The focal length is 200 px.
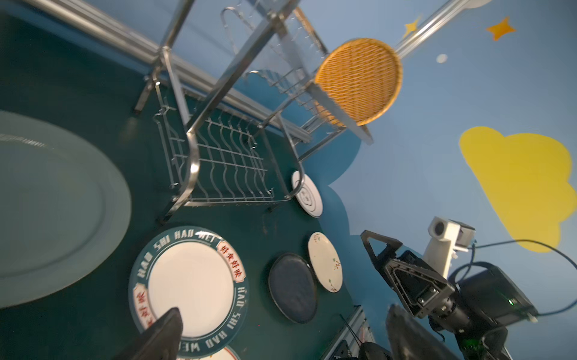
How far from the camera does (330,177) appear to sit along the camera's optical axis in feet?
2.879

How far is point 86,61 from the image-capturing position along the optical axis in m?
0.371

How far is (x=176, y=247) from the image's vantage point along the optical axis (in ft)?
1.146

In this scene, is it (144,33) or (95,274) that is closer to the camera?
(95,274)

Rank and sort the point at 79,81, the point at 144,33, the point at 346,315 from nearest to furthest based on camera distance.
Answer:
the point at 79,81
the point at 144,33
the point at 346,315

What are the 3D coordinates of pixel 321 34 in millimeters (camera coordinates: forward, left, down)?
(548, -103, -421)

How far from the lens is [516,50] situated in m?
0.568

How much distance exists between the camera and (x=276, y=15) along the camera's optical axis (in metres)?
0.192

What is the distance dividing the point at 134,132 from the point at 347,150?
71.2 centimetres

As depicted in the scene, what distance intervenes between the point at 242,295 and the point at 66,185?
1.019ft

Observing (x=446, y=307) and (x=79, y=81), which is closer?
(x=446, y=307)

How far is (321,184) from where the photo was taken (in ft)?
2.955

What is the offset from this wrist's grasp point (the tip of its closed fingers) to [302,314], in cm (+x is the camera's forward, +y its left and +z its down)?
(42.0, -4.7, 21.9)

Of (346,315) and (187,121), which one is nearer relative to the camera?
(187,121)

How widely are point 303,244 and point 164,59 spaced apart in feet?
1.807

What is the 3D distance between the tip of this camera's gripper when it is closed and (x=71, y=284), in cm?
28.8

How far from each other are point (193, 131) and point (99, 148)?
177mm

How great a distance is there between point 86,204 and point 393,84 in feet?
1.817

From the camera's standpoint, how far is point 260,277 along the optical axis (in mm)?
474

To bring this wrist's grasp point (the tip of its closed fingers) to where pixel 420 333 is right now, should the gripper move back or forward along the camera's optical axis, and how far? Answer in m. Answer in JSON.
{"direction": "back", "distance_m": 0.018}

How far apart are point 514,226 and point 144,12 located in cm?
99.9

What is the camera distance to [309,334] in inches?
20.43

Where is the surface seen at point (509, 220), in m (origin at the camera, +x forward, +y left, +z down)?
(0.567, -0.635, 0.049)

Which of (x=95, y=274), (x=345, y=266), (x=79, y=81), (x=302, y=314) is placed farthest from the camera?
(x=345, y=266)

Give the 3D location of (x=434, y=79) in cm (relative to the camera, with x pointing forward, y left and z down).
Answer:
(66.7, -49.7, -37.4)

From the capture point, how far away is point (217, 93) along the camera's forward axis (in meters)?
0.244

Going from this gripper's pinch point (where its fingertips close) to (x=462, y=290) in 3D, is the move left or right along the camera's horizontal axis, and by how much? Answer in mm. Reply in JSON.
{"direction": "right", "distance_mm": 293}
